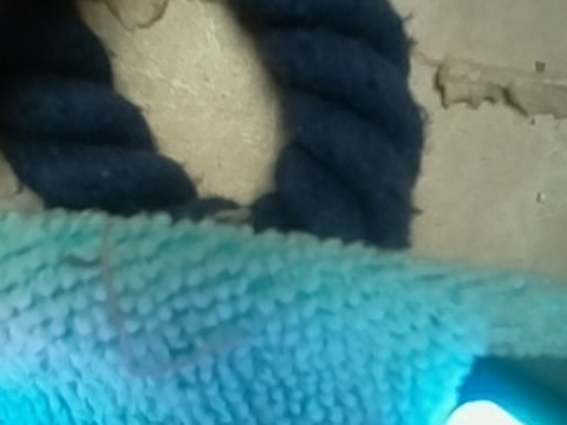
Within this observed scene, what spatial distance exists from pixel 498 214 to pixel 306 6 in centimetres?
3.7

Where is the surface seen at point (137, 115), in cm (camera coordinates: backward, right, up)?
(-6.7, -1.7, 1.2)

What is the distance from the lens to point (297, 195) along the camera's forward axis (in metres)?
0.07

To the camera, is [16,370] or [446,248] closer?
[16,370]

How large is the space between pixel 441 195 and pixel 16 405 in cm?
5.8

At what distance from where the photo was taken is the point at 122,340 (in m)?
0.06

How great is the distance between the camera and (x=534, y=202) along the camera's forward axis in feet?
0.26

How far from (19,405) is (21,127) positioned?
1.21 inches

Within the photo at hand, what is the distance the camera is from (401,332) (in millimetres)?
64

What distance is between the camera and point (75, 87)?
6.2 cm

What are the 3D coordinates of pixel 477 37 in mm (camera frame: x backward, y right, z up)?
(-78, 25, 23)

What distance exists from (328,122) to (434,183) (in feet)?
0.06

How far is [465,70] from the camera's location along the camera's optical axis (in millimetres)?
77

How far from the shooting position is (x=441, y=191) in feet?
0.25

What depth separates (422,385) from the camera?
6.4cm

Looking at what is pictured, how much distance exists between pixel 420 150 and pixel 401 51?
12 millimetres

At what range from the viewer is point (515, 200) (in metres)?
0.08

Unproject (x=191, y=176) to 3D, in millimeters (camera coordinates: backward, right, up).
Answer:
(-74, -12, 5)

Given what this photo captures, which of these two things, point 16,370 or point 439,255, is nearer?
point 16,370
